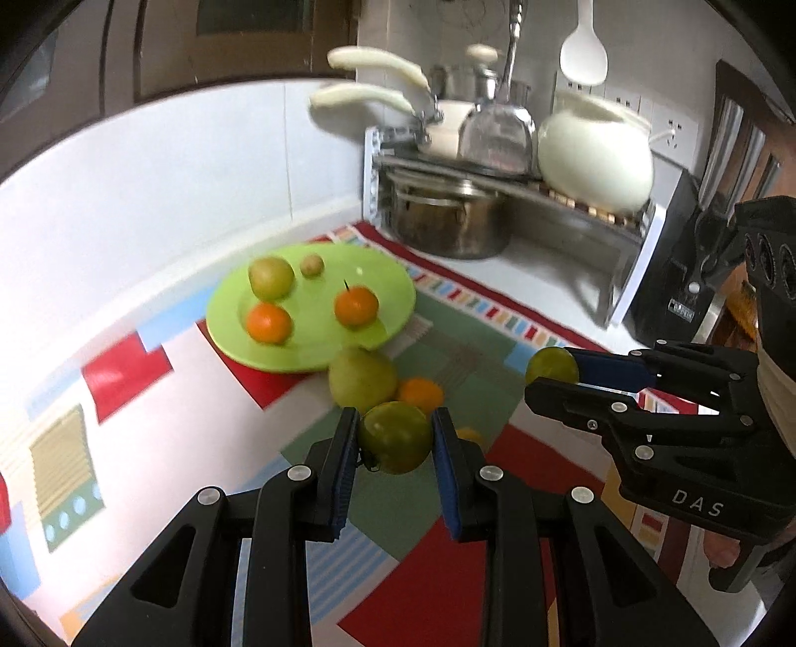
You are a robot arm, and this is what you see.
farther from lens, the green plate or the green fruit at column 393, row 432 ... The green plate.
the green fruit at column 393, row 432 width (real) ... 1.0 in.
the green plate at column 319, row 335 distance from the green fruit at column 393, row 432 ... 7.5 in.
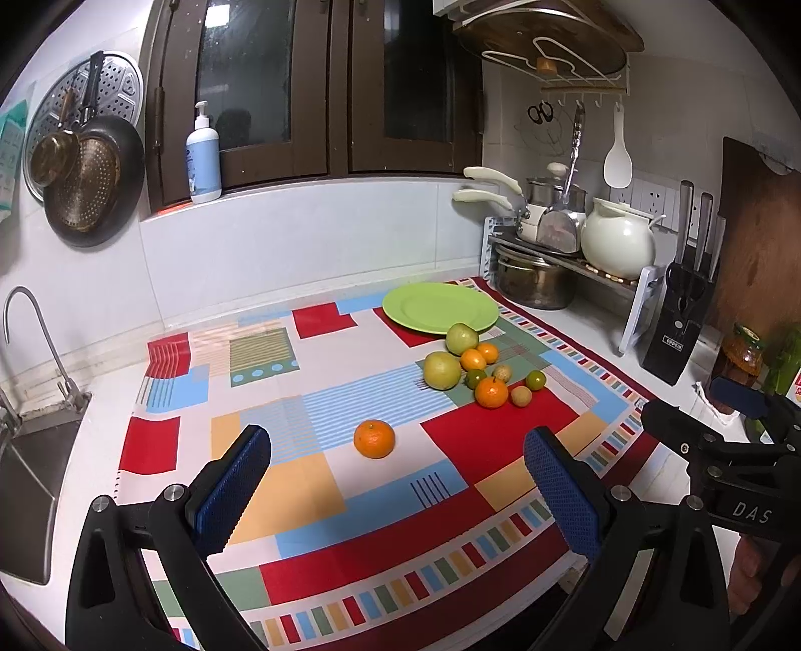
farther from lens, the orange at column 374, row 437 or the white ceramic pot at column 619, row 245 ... The white ceramic pot.
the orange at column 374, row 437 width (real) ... 1.6 in.
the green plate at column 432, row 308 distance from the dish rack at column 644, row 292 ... 15.7 in.
